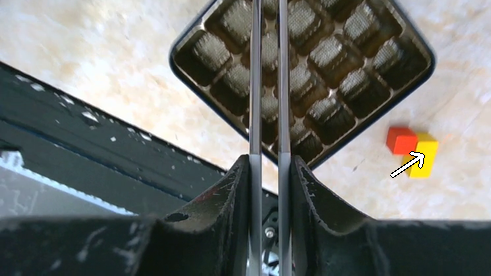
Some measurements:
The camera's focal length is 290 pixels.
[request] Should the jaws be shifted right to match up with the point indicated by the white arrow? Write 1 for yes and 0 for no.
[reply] 1
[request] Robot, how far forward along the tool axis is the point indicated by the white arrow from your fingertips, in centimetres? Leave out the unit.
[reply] 10.3
